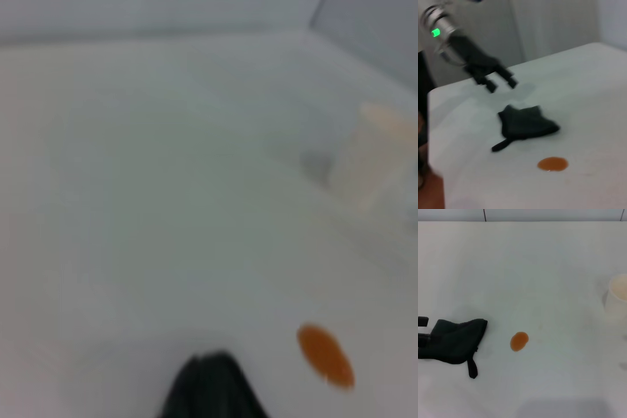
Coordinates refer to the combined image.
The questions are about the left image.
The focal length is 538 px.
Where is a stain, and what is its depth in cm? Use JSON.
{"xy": [325, 356], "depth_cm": 34.5}
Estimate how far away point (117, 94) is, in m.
0.520
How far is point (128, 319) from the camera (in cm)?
31.1
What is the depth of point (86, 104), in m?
0.484
